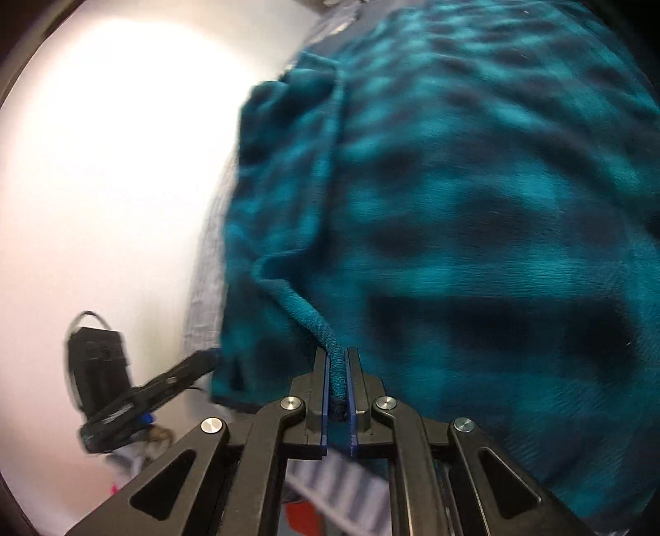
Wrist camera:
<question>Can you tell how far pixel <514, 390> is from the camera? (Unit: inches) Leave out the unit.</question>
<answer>4.1</answer>
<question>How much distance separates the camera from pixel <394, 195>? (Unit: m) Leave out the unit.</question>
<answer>0.172</answer>
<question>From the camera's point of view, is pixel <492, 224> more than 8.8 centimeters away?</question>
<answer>Yes</answer>
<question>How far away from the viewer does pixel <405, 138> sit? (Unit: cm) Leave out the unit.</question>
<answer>16.6</answer>
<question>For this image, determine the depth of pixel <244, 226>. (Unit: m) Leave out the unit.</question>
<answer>0.271</answer>
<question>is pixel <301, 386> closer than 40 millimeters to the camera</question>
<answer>No</answer>
